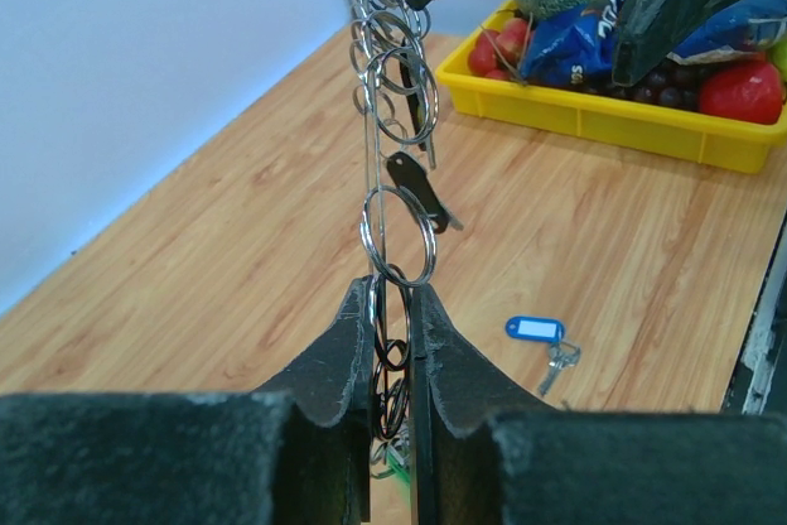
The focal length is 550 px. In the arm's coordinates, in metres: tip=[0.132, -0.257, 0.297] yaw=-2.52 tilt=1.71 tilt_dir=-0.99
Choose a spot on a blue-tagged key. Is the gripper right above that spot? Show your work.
Blue-tagged key: pixel (536, 330)
Going straight down, the gripper lands: below the image
Gap right in the image ~ 0.047 m
Gap up in the image ~ 0.174 m
Image right, in the arm's axes = (cos(yaw), sin(yaw)) = (cos(-2.52), sin(-2.52)) = (-0.813, -0.582)
Image up, in the arm's axes = (-sin(yaw), cos(yaw)) = (0.582, -0.813)
Move = gap right * image right + gap up * image up = 0.047 * (-0.813, -0.582) + 0.174 * (0.582, -0.813) = (0.063, -0.169) m
Goal = tip + move = (0.132, -0.257) + (0.063, -0.169) = (0.195, -0.426) m
Distance to move = sqrt(0.063**2 + (-0.169)**2) = 0.180 m
Lined up (within 0.02 m)? 0.180 >= 0.02, so no
